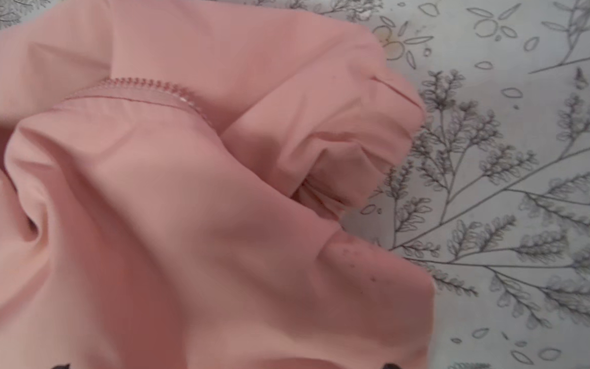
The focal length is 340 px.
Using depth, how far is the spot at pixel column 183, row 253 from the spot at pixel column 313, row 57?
9.3 cm
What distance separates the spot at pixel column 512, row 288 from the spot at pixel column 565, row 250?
2.2 cm
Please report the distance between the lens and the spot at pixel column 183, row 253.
12.4 cm
